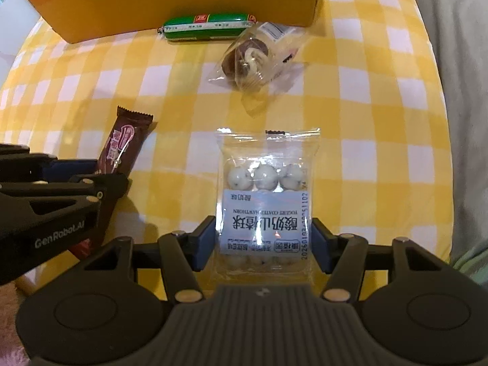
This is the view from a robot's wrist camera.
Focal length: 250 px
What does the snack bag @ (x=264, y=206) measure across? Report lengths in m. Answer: ~0.052 m.
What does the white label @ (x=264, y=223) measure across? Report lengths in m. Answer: ~0.046 m.
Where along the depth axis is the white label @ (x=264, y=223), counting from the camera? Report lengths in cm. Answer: ~13.4 cm.
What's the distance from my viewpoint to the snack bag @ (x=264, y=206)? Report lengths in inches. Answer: ~5.4 in.
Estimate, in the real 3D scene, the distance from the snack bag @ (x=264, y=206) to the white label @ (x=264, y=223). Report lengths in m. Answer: ~0.009 m.
